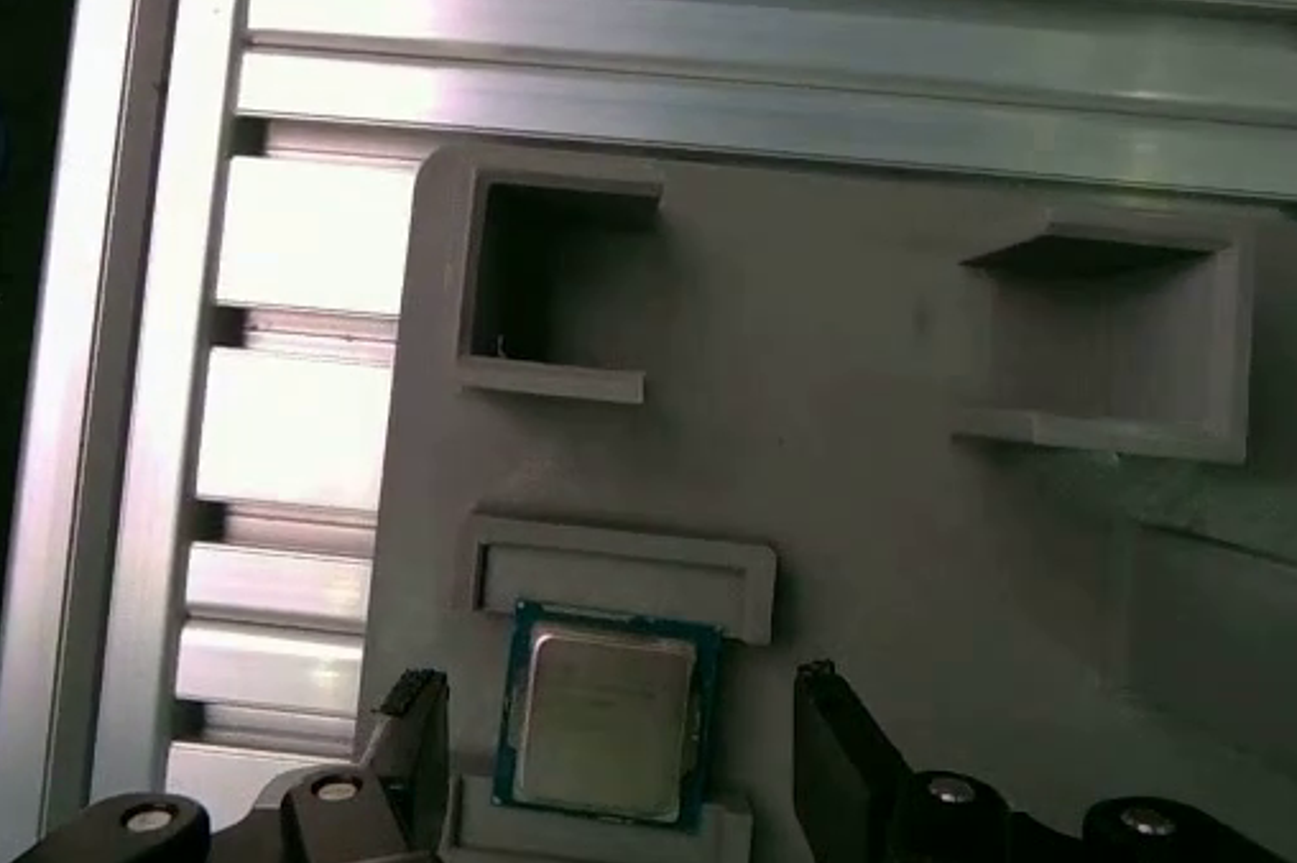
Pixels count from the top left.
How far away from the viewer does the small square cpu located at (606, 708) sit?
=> Around 17.9 cm.
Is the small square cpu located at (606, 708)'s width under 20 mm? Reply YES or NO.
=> NO
